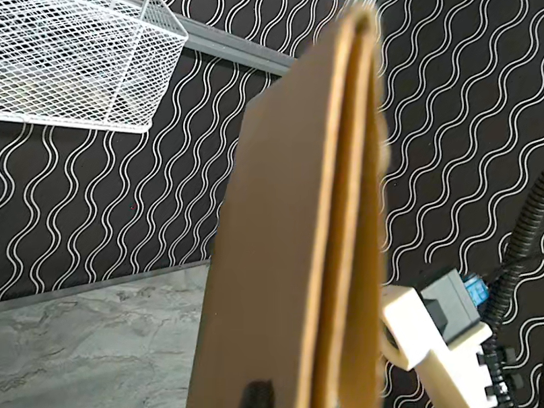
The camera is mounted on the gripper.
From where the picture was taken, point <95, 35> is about 0.368 meters away.
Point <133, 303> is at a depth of 0.720 meters.
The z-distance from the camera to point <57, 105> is 0.382 meters.
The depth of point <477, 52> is 0.696 meters.
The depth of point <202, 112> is 0.721 meters.
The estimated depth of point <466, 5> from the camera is 0.706 meters.
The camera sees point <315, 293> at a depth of 0.080 meters.
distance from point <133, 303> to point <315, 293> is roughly 0.689 meters
